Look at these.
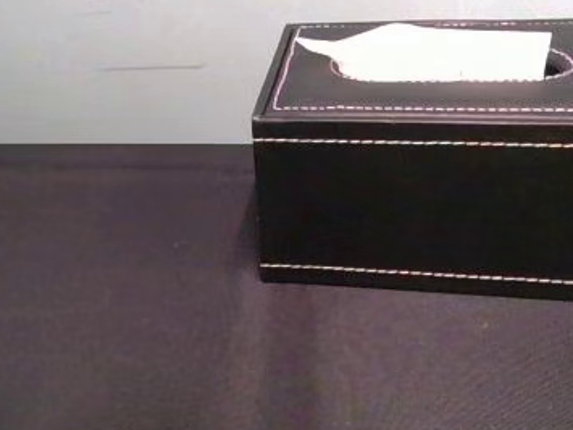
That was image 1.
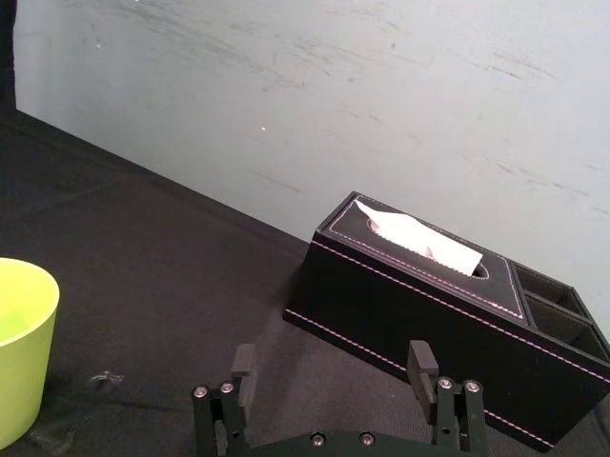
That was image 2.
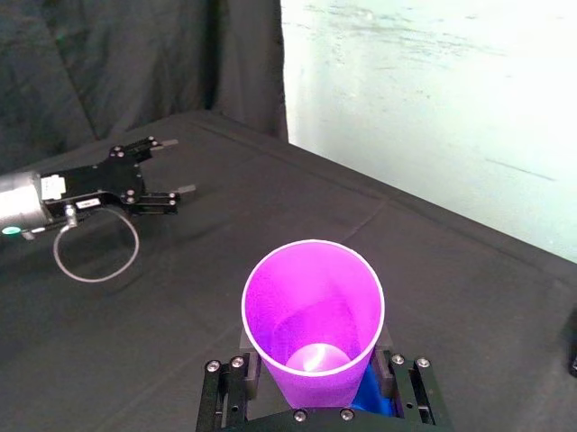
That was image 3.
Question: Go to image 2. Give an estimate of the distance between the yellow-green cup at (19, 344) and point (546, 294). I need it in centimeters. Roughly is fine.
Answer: Approximately 43 cm.

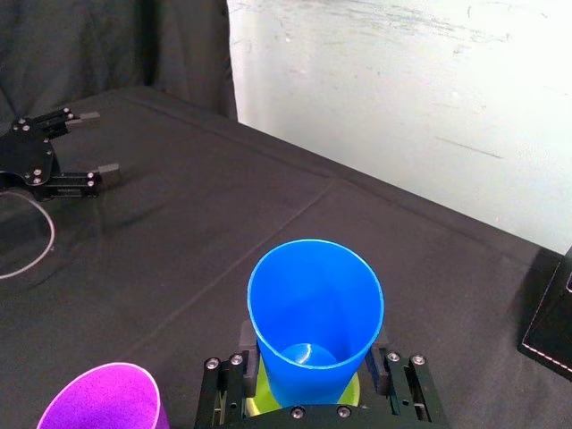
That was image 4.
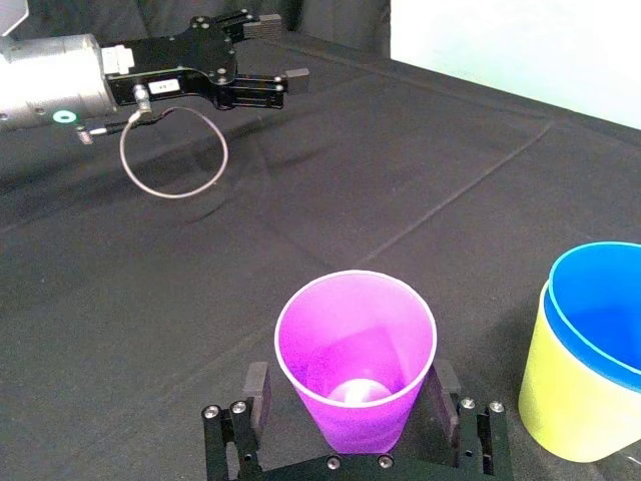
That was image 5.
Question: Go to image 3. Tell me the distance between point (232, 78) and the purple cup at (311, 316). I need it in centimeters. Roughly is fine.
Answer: Approximately 84 cm.

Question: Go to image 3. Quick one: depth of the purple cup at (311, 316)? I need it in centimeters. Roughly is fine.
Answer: Approximately 19 cm.

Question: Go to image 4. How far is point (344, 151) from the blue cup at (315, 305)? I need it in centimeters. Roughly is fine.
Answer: Approximately 72 cm.

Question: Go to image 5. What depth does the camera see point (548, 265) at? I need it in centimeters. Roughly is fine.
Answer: Approximately 28 cm.

